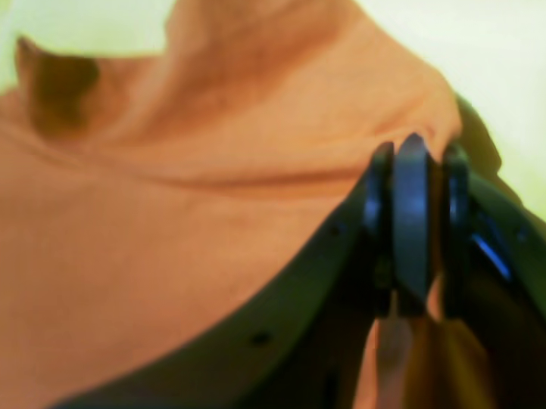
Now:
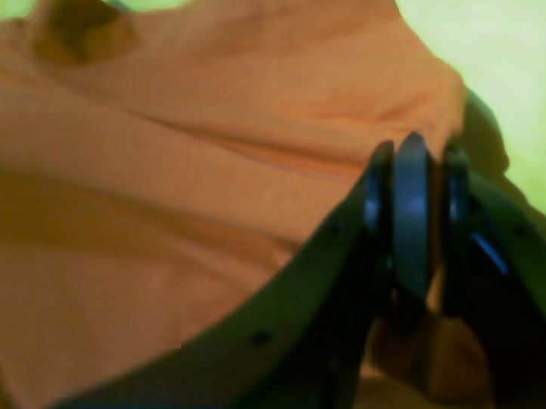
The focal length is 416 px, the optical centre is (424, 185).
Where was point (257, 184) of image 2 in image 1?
hidden
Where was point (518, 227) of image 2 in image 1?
on the gripper
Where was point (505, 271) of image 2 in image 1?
on the gripper
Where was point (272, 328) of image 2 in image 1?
on the gripper
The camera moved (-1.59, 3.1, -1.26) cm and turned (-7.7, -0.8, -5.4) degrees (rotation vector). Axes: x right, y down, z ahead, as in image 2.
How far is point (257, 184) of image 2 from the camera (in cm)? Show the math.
In image 1: hidden, so can't triangulate
Estimated depth ≈ 14.3 cm
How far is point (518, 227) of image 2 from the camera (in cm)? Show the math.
In image 1: it moves with the camera, so can't triangulate
Estimated depth ≈ 8.4 cm
